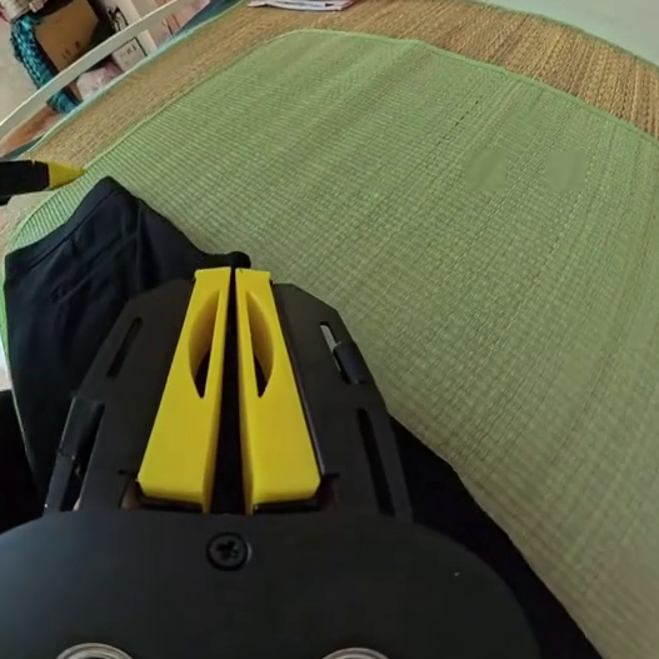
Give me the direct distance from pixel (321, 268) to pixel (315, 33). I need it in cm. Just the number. 51.4
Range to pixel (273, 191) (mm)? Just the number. 346
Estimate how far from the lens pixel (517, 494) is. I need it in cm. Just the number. 21.7
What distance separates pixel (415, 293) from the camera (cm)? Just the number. 28.3
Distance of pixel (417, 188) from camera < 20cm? no
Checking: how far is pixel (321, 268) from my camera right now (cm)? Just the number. 30.2
